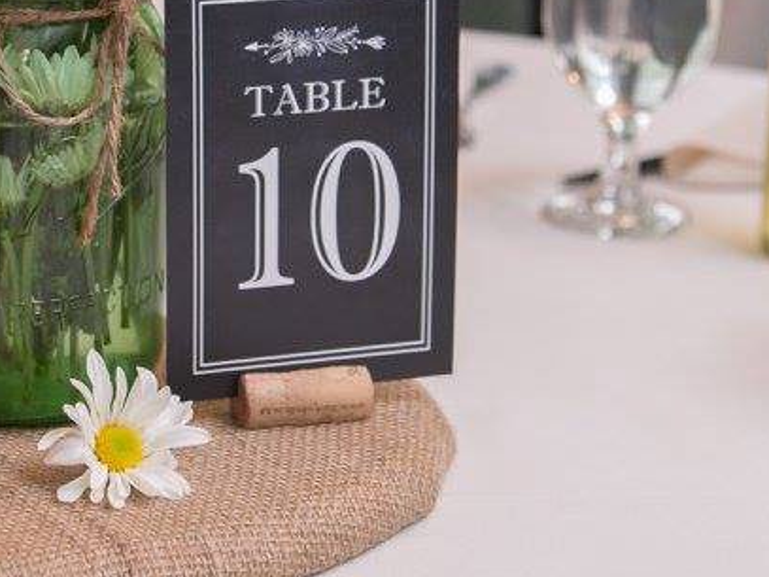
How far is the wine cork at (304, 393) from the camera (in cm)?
90.7
